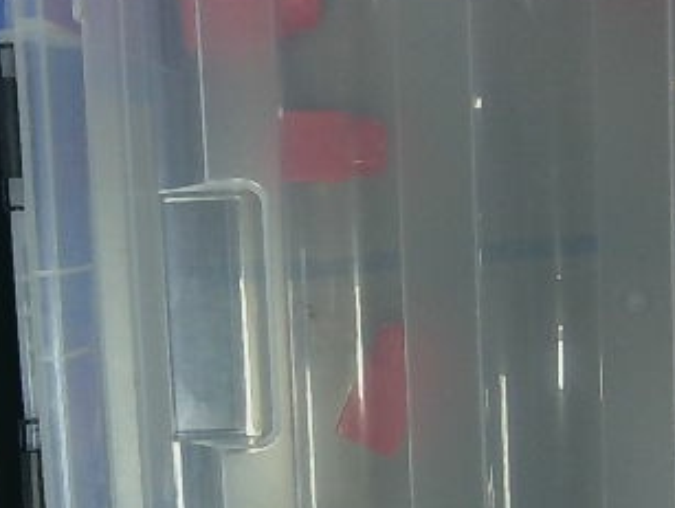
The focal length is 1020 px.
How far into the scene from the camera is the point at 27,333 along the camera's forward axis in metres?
0.332

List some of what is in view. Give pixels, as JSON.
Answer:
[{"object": "red block", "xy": [372, 394]}]

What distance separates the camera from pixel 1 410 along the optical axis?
13.63 inches

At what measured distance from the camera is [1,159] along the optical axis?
1.093 ft

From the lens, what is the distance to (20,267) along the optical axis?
330 millimetres

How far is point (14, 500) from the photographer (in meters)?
0.346
